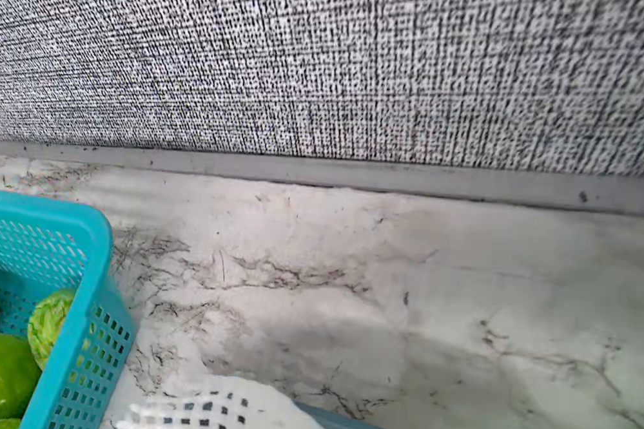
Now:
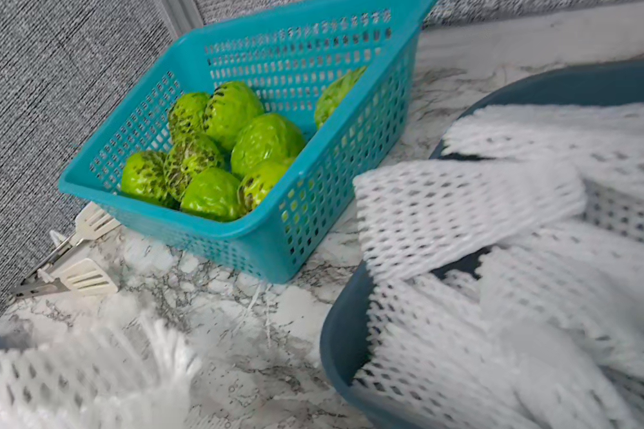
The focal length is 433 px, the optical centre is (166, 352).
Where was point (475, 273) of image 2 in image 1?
out of view
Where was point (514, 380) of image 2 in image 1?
out of view
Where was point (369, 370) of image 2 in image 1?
out of view
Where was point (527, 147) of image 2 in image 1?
out of view
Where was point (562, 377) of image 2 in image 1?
out of view
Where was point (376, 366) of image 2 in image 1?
out of view
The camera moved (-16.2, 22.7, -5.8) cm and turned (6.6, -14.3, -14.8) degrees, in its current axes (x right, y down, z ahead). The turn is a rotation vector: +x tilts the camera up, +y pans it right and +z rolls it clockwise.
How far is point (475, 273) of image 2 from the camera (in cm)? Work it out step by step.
In image 1: out of view, so can't triangulate
Estimated depth ≈ 24.9 cm
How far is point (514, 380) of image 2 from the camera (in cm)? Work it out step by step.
In image 1: out of view, so can't triangulate
Estimated depth ≈ 19.6 cm
